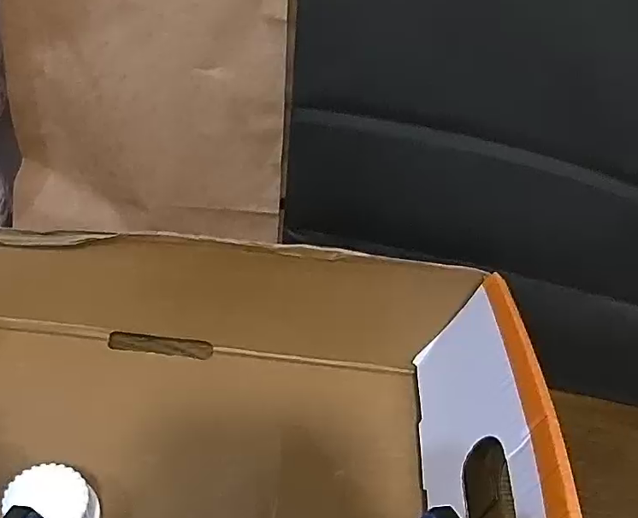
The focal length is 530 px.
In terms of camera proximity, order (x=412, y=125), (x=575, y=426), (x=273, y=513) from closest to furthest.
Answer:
(x=273, y=513) < (x=412, y=125) < (x=575, y=426)

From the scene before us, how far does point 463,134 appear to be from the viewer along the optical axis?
228 mm

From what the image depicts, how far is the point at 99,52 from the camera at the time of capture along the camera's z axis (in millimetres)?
274

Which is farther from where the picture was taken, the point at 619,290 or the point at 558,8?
the point at 619,290

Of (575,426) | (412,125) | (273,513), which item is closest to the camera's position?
(273,513)

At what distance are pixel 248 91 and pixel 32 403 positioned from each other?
0.198 meters

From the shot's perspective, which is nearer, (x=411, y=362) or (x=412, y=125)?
(x=412, y=125)

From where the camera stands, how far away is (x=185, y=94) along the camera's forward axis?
275mm

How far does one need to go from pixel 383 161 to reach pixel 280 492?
15.4 centimetres

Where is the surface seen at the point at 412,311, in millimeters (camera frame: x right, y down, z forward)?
(45, 24, 250)

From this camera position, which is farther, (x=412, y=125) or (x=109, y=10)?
(x=109, y=10)

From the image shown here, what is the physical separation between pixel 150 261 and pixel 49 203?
14.0cm

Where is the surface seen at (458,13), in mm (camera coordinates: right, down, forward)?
(62, -107, 203)

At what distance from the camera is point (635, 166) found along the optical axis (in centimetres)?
21.6

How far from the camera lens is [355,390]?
256mm

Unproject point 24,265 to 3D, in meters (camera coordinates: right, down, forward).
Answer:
(-0.154, -0.002, 0.247)

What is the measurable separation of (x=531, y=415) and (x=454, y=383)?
0.059 m

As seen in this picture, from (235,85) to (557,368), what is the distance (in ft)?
0.768

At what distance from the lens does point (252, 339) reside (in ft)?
0.869

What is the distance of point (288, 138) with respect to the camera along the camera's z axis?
9.61 inches

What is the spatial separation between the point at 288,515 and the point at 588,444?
17.0cm

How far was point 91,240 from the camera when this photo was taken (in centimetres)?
23.6

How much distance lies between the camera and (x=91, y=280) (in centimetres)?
25.1
